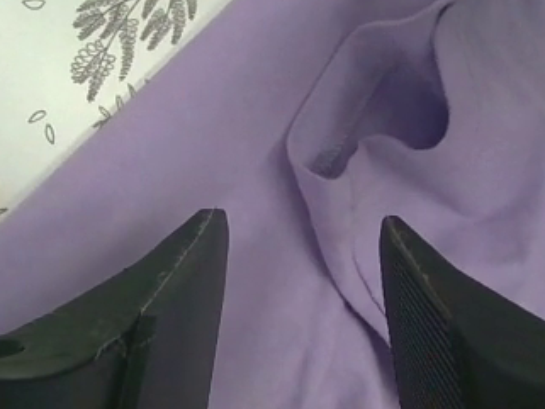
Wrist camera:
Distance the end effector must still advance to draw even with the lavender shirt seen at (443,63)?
9 centimetres along the approach axis.
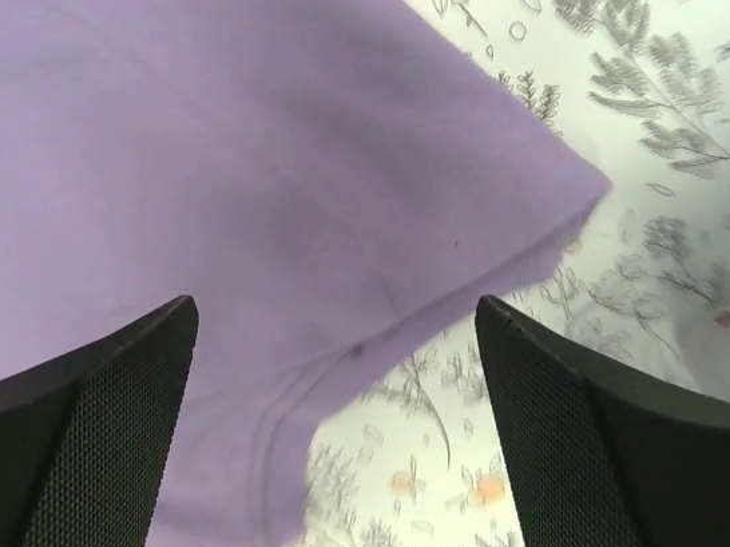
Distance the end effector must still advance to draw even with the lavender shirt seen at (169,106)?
9 centimetres along the approach axis.
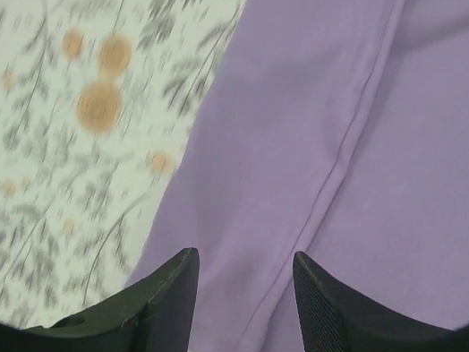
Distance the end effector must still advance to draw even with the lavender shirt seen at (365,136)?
10 centimetres along the approach axis.
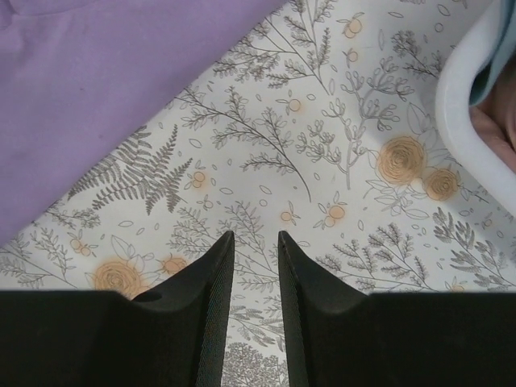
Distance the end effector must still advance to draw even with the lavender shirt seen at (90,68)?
14 centimetres along the approach axis.
